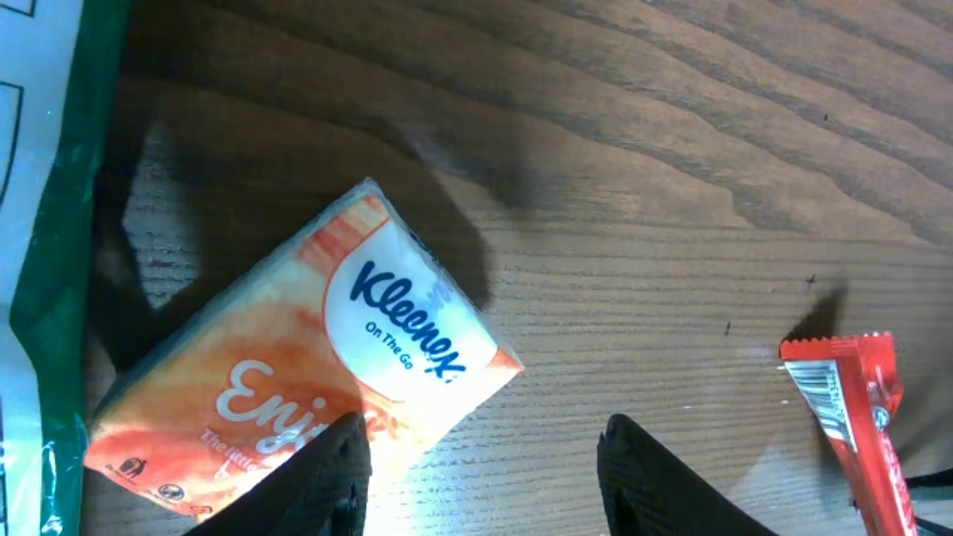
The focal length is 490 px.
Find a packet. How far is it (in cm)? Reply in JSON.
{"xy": [346, 332], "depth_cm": 8.9}
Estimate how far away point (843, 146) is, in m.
0.158
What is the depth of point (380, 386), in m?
0.093
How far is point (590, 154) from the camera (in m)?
0.128
